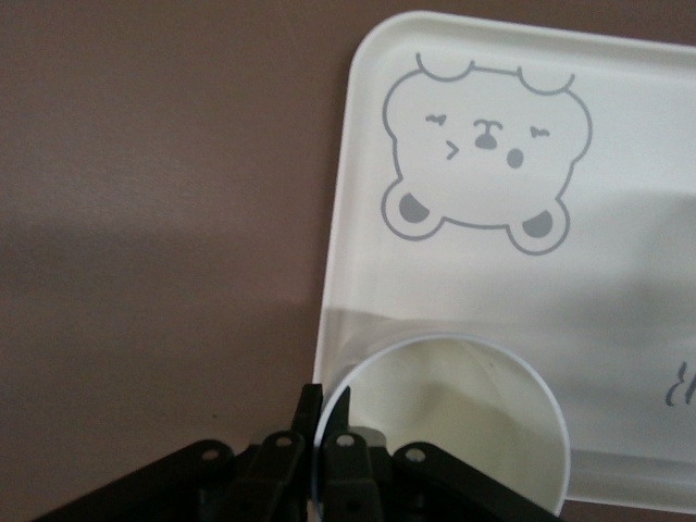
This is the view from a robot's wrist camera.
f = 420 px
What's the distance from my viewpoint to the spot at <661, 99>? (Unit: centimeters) 20.6 centimeters
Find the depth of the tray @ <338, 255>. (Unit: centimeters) 20.6 centimeters
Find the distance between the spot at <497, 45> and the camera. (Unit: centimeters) 20.2 centimeters
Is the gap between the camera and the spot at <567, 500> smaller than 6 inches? No
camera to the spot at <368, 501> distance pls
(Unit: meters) 0.087 meters
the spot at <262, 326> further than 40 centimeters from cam No
